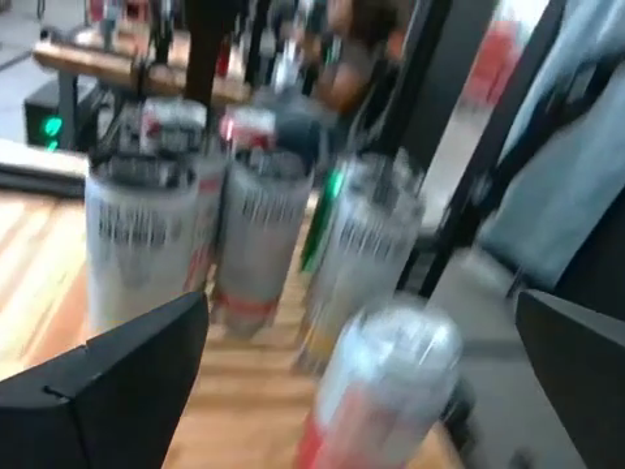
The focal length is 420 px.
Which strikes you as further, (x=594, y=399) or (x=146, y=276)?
(x=146, y=276)

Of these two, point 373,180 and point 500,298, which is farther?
point 500,298

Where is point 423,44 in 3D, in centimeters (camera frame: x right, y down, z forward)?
(17.5, -29.7, 65.4)

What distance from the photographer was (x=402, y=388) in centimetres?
19.6

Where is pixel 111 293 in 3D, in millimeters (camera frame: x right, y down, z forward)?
(-111, 33, 236)

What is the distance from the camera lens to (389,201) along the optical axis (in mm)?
272

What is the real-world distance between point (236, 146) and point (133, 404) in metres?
0.232

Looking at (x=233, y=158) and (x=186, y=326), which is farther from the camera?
(x=233, y=158)

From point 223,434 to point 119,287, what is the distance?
126 millimetres

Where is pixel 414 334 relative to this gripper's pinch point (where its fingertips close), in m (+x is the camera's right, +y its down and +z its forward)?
(0.038, 0.031, 0.104)

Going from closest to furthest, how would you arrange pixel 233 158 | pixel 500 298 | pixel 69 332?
1. pixel 233 158
2. pixel 69 332
3. pixel 500 298

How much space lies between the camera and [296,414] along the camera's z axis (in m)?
0.307

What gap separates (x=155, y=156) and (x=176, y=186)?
0.032m

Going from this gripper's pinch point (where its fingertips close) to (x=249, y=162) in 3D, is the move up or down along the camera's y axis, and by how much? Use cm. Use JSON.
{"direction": "up", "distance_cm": 6.7}

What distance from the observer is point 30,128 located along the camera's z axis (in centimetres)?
204.8

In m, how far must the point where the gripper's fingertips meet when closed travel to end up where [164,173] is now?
0.157

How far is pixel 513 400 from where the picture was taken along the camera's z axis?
1.703m

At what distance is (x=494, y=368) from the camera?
1.844m

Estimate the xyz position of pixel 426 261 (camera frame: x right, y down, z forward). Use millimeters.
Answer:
(256, 60, 937)

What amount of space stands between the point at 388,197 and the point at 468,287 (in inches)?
91.69

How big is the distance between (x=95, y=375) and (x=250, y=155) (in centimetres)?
23.1

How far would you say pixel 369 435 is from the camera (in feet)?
0.689

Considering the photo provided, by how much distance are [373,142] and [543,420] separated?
1496mm

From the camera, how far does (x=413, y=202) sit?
0.278 meters

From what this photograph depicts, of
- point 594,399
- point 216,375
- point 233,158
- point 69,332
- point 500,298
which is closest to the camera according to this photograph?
point 594,399

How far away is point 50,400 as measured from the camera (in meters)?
0.058

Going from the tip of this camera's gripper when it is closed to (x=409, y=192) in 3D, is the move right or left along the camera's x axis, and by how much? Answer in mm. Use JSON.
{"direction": "right", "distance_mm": 53}
